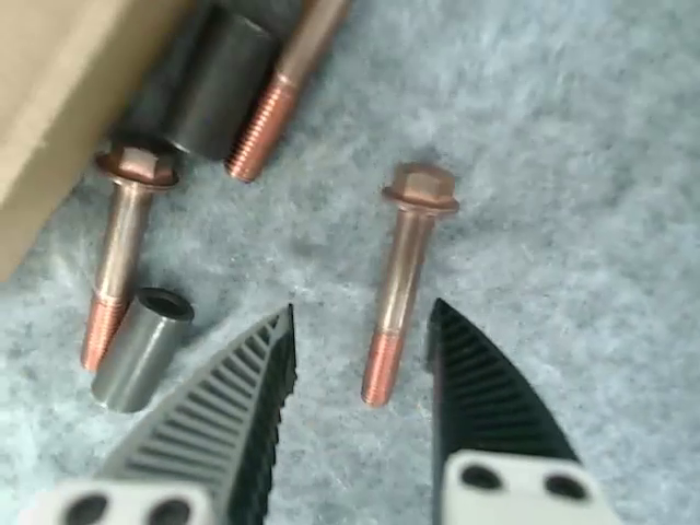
Should I advise someone starting from the copper bolt at (264, 136) to search to the right in the image for the copper-coloured hex-head bolt at (421, 190)?
yes
On the horizontal interval spanning the centers of the copper bolt at (264, 136) and the copper-coloured hex-head bolt at (421, 190), which end, left or right, is the copper bolt at (264, 136) at?
left
Compared with the spot now at the image centre, does the cardboard box at (77, 57) slip out of the picture earlier or later when the camera turns right?
earlier
